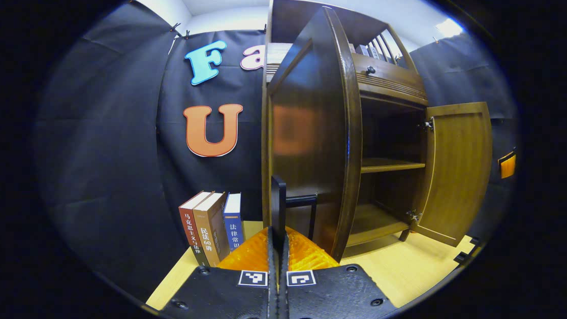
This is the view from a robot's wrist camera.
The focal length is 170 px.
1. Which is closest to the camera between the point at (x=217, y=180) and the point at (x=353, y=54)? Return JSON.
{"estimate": "point at (x=353, y=54)"}
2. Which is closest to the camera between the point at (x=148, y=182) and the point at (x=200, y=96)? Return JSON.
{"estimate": "point at (x=148, y=182)"}
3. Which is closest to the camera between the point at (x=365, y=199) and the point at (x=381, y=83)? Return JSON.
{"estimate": "point at (x=381, y=83)"}
